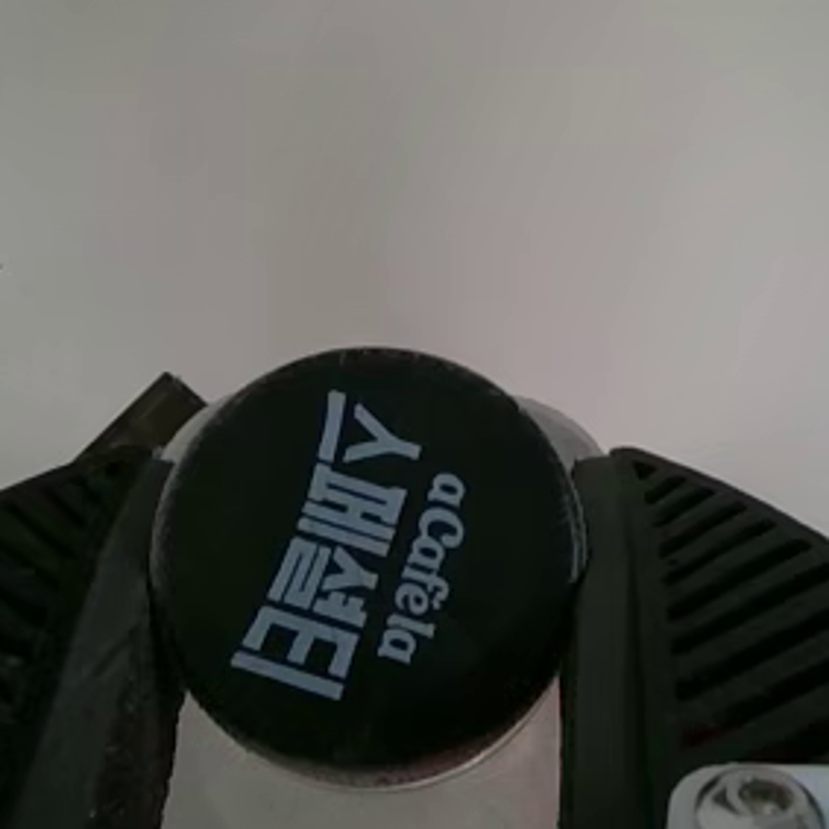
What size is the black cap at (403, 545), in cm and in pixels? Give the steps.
Physical size ≈ 4.0 cm
Endpoints: (171, 636), (570, 481)
Size in the image = sqrt((570 - 171)^2 + (636 - 481)^2) = 428 px
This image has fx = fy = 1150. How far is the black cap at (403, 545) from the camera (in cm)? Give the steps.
Distance = focal length * physical size / size in the image = 1150 * 4.0 / 428 = 10.7 cm
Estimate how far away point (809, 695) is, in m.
0.086
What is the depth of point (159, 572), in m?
0.105
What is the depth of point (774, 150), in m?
0.367
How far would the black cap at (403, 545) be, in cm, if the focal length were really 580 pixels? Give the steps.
Distance = focal length * physical size / size in the image = 580 * 4.0 / 428 = 5.4 cm
